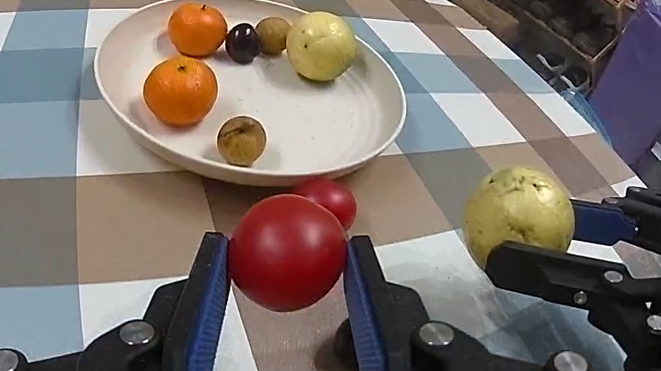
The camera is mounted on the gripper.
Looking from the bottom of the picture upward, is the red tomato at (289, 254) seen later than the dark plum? no
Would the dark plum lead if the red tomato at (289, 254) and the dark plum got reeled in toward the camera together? no
